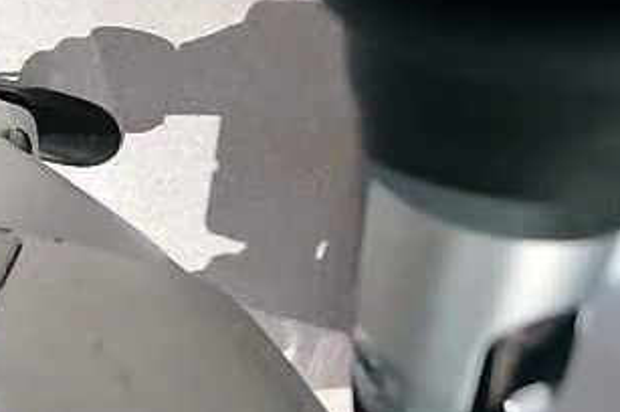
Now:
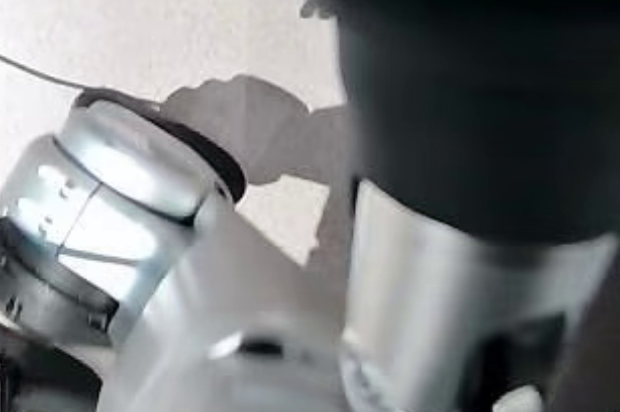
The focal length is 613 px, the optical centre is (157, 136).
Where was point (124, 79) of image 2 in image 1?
out of view
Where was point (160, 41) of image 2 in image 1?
out of view
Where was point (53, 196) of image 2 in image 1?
out of view
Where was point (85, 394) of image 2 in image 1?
hidden
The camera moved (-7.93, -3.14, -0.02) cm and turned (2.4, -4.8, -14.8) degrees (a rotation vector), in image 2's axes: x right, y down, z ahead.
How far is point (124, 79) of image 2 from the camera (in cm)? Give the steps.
Same point in image 1: out of view, so can't triangulate
Depth ≈ 65.3 cm
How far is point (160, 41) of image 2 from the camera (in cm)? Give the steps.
Same point in image 1: out of view, so can't triangulate
Depth ≈ 65.4 cm
